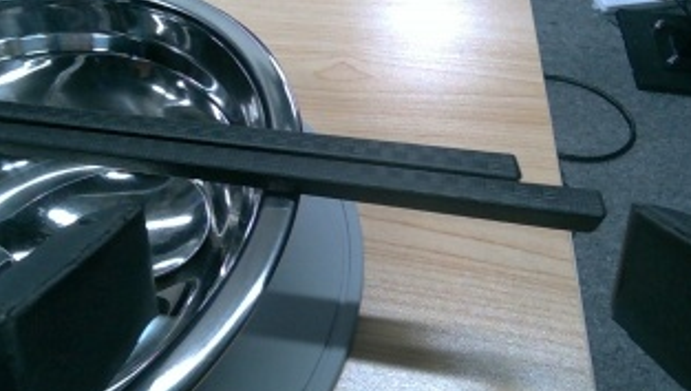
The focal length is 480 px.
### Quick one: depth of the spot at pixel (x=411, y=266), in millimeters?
That's 138 mm.

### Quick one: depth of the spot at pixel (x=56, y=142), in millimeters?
That's 83 mm.

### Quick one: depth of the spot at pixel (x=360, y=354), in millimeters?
That's 123 mm.

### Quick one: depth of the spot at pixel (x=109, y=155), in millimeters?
That's 84 mm.

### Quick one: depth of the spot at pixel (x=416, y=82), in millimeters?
That's 184 mm.

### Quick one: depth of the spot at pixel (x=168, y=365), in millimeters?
That's 71 mm.

